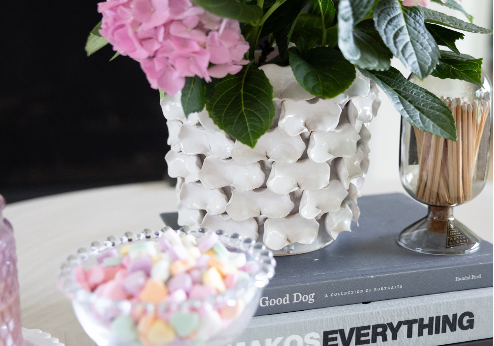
[request] Can you estimate how wide the white ceramic petal vase at [277, 166] actually is, in inches? Just the number.
[reply] 6.7
[request] How far back from the lens is the bundle of matchsticks at [450, 155], in inches? Just the number.
[reply] 24.5
[request] How wide is the bundle of matchsticks at [450, 155] from the gripper's point of view, in inches? Just the number.
[reply] 2.3
